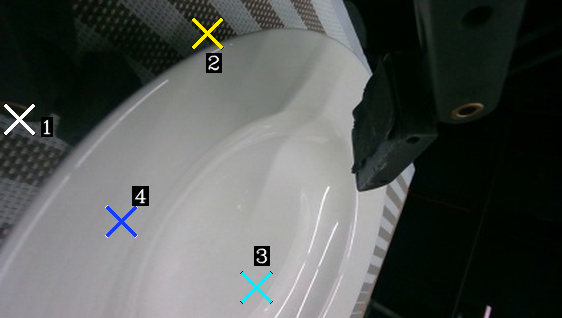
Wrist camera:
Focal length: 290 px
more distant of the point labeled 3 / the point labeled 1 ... point labeled 3
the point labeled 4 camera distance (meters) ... 0.07
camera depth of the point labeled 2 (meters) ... 0.11
